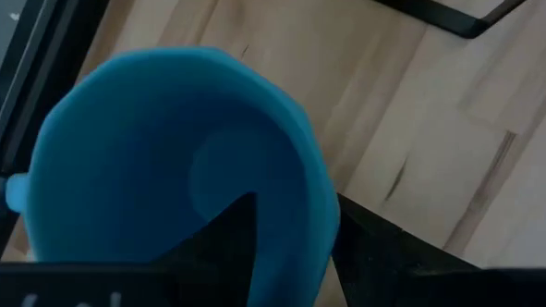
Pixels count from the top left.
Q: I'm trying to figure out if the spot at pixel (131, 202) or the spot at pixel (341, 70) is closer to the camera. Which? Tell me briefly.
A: Pretty sure it's the spot at pixel (131, 202).
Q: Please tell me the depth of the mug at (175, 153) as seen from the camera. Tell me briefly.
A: Roughly 5.3 in from the viewpoint.
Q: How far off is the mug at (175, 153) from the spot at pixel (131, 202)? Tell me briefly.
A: About 1.2 in, straight-line.
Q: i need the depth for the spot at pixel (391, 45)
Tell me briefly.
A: Maybe 6.1 in.
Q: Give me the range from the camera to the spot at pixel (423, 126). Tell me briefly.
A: Maybe 6.0 in.
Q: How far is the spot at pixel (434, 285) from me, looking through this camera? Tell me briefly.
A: Somewhere near 1.9 in.
